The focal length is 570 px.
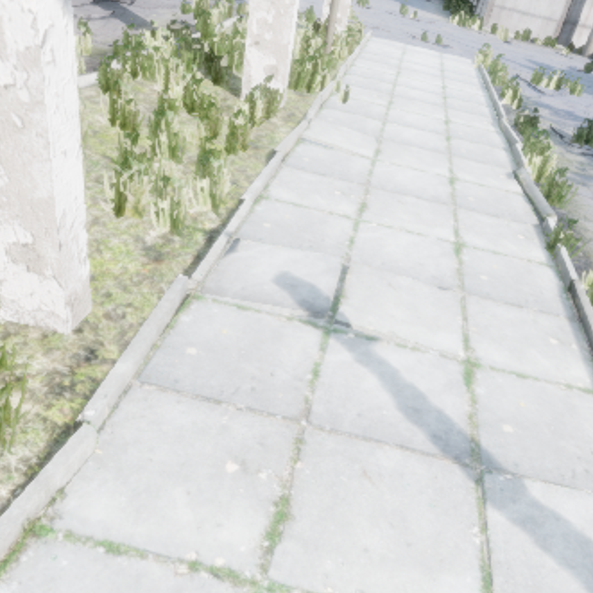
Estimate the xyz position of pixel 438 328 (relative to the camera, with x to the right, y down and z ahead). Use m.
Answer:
(1.06, 0.26, 4.21)

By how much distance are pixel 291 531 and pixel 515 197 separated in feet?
19.0

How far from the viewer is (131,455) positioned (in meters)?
2.79

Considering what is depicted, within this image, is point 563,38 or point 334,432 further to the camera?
point 563,38

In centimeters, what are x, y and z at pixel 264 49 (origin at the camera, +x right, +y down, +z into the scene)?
(-42, -335, 829)

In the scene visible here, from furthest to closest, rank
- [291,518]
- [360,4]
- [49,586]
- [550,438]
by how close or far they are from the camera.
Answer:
[360,4] > [550,438] > [291,518] > [49,586]

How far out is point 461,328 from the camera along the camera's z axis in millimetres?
4285

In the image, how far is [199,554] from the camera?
2.39m

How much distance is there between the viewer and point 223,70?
9071 millimetres

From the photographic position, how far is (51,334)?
3.50m

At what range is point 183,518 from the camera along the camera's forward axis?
253 cm

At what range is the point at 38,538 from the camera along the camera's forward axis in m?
2.35

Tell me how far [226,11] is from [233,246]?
11.5 meters

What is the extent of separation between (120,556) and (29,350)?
149cm

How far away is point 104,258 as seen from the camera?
4.33m

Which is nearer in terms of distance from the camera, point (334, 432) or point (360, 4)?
point (334, 432)

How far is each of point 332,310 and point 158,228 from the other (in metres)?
1.61

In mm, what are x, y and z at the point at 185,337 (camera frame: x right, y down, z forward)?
(-697, 279, 3669)

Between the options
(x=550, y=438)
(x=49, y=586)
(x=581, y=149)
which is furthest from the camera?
(x=581, y=149)

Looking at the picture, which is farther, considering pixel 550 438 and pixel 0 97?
pixel 550 438

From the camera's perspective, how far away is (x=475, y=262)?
5.33m

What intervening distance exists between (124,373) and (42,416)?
1.48 feet

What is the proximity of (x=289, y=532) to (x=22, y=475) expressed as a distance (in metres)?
1.24
